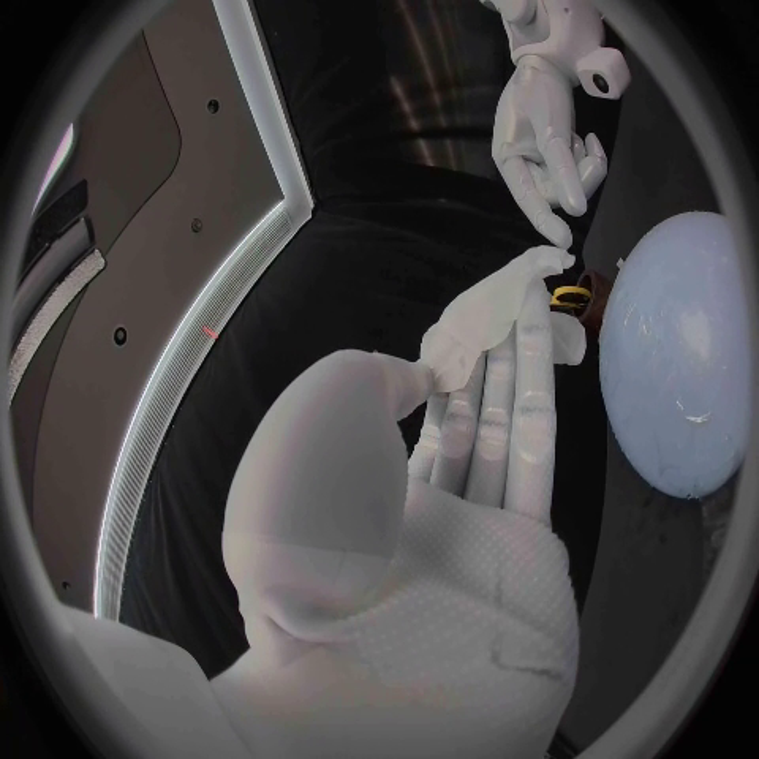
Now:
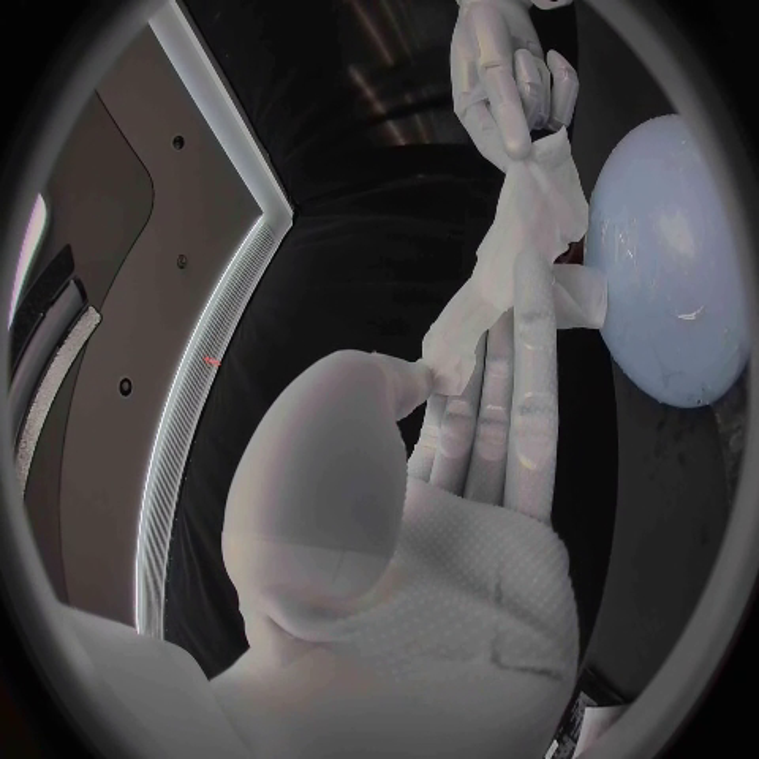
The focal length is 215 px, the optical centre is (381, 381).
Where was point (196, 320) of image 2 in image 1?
[201, 287]
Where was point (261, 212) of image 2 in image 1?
[283, 197]
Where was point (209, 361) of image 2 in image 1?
[207, 331]
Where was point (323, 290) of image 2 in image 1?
[331, 289]
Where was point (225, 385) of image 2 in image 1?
[219, 359]
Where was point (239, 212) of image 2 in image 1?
[261, 191]
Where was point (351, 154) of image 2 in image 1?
[380, 162]
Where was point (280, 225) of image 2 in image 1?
[299, 214]
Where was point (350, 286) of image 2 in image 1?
[358, 292]
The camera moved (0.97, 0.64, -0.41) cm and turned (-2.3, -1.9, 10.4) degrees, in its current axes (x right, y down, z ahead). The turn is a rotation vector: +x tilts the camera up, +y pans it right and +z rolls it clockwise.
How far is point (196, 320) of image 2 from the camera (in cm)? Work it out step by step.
Same point in image 1: (201, 287)
Lens distortion: too large to triangulate
Estimated depth ≈ 99.0 cm
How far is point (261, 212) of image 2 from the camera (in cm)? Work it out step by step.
Same point in image 1: (283, 197)
Lens distortion: too large to triangulate
Estimated depth ≈ 118.3 cm
